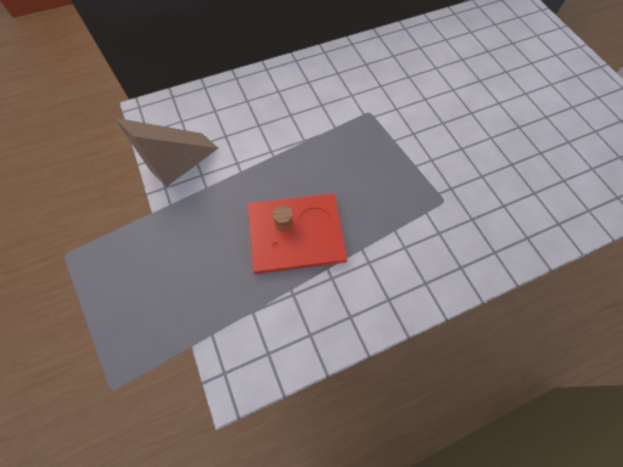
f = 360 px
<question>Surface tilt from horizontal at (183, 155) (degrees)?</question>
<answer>90°</answer>
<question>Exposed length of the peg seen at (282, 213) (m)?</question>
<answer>0.031 m</answer>
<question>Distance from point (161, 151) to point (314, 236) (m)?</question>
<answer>0.244 m</answer>
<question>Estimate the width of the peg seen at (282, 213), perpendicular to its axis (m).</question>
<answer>0.027 m</answer>
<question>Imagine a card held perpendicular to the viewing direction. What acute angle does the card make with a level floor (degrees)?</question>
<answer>24°</answer>
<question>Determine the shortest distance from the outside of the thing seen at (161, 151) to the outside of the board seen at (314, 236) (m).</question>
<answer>0.117 m</answer>
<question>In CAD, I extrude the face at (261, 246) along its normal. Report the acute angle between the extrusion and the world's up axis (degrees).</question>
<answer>0°</answer>
